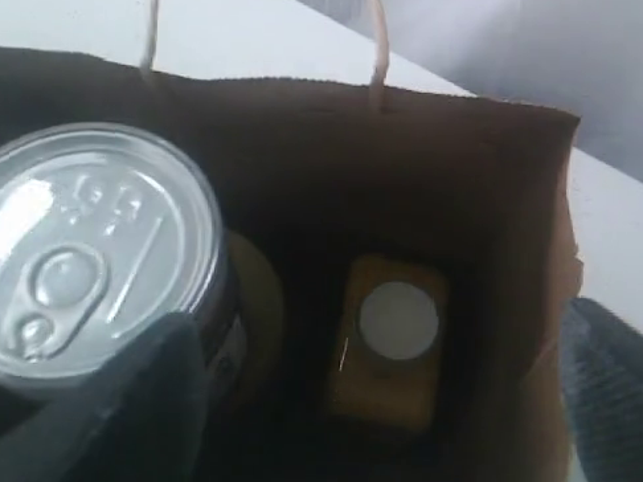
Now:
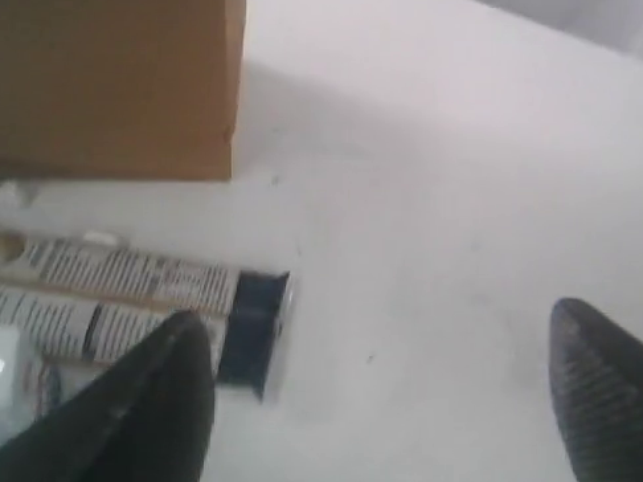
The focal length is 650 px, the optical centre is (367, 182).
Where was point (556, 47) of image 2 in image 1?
out of view
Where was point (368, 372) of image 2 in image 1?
out of view
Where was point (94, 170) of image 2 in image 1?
out of view
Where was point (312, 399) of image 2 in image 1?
out of view
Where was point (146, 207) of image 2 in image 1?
out of view
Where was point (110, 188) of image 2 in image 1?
out of view
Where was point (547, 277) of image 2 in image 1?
out of view
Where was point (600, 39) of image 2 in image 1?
out of view
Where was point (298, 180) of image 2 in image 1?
out of view
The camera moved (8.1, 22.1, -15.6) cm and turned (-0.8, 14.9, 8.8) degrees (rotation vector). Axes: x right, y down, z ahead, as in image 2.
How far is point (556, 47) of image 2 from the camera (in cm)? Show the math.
In image 1: out of view, so can't triangulate
Estimated depth ~ 71.5 cm
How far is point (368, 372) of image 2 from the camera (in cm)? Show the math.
In image 1: out of view, so can't triangulate
Estimated depth ~ 48.3 cm
